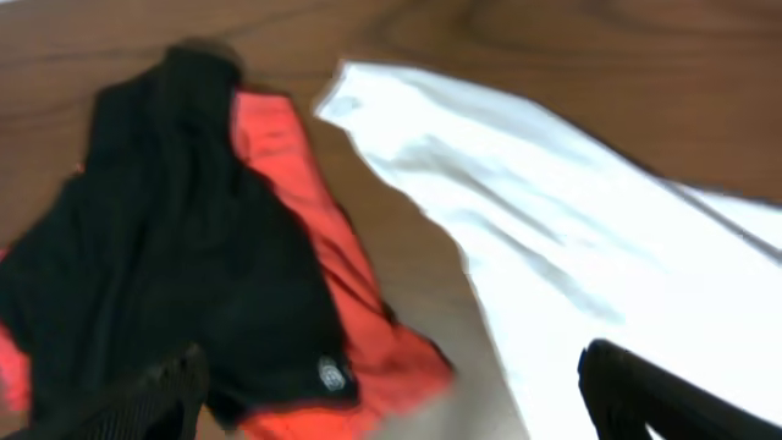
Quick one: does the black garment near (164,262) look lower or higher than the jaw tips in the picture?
higher
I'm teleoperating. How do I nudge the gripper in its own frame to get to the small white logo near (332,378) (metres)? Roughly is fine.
0.05 m to the left / 0.21 m down / 0.19 m forward
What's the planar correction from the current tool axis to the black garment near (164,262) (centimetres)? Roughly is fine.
23 cm to the left / 14 cm down
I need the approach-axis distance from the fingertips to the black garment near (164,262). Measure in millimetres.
264 mm
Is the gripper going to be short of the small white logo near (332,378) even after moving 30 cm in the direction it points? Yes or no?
no
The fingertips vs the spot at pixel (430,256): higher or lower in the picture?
lower
